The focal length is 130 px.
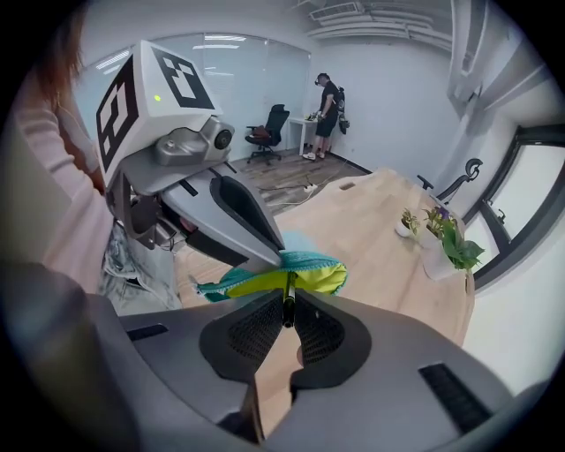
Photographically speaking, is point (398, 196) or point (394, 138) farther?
point (394, 138)

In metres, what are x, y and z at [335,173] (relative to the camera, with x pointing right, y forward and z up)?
(0.910, 2.390, 0.988)

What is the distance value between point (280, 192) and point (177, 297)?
1768 millimetres

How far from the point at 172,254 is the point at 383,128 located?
3.136 metres

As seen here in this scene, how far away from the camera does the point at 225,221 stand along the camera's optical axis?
0.104m

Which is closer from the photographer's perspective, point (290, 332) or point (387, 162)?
point (290, 332)

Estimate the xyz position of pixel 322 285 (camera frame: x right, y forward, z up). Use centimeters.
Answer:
(3.4, 12.3, -6.0)

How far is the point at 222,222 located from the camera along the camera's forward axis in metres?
0.102

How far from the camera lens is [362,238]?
36.2cm

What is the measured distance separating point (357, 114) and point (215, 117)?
3.188 metres

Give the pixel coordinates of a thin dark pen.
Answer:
(287,309)

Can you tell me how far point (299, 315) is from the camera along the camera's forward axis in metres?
0.076

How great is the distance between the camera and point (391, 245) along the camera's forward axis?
1.146ft

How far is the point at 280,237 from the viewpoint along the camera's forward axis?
0.138 meters

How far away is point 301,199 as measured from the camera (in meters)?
1.778

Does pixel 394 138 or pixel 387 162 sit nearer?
pixel 394 138

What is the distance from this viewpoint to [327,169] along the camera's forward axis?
96.92 inches

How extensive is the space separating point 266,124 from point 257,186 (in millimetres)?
1559
